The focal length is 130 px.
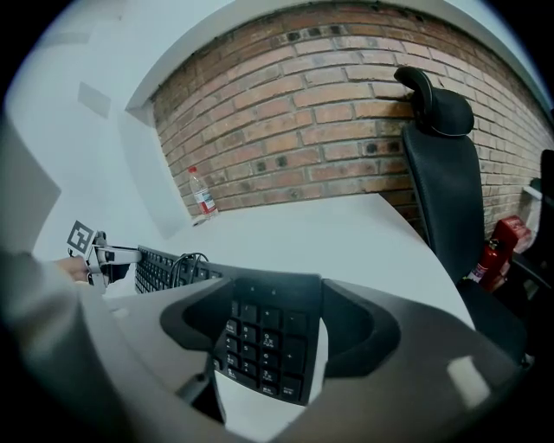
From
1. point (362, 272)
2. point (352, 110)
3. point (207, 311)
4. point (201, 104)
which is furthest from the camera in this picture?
point (201, 104)

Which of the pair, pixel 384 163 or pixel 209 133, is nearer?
pixel 384 163

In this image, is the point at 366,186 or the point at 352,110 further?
the point at 366,186

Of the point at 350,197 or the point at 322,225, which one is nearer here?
the point at 322,225

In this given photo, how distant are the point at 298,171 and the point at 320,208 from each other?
0.464 feet

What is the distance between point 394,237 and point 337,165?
267 millimetres

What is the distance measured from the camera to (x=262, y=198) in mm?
499

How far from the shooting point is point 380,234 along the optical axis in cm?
22.2

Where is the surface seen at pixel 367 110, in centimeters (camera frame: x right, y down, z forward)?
(26.3, -31.0, 26.7)

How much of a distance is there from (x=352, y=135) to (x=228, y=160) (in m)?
0.427

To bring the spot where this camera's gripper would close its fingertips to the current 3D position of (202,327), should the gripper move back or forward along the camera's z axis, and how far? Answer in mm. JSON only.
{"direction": "back", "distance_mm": 53}

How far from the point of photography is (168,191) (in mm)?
560

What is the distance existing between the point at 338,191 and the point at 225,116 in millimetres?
473

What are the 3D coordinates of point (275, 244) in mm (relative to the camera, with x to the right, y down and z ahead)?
(-1, 59, 285)

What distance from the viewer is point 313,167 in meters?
0.396

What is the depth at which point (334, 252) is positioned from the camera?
0.724 ft

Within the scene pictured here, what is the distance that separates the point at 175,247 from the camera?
1.258 ft

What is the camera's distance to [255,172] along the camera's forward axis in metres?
0.454

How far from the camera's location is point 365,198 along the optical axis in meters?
0.362

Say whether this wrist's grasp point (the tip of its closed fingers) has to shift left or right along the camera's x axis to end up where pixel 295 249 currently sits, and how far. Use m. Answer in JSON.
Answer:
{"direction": "right", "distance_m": 0.046}

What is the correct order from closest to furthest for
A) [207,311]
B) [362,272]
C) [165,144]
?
[207,311] → [362,272] → [165,144]

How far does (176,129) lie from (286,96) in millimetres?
495

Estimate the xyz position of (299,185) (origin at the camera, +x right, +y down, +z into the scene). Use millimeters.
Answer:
(79, -110, 437)

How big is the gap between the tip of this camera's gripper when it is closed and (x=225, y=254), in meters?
0.221

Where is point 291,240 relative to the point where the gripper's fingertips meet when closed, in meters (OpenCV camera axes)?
(0.041, -0.004, 0.179)

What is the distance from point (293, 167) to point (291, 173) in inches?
0.83

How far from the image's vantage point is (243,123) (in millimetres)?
377
